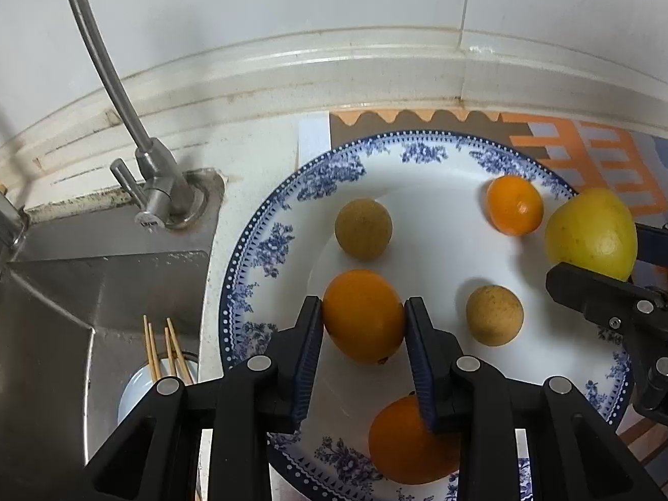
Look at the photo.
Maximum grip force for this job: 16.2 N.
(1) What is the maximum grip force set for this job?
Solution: The maximum grip force is set to 16.2 N.
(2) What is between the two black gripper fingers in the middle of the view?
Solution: A round orange fruit is between the gripper fingers.
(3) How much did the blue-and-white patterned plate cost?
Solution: The photo doesn't show what the plate cost, so I can't tell.
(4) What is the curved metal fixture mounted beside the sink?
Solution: A faucet
(5) Can you estimate how wide the tan round fruit at [363, 229] actually is? Tell me briefly.
Solution: Roughly 2.7cm.
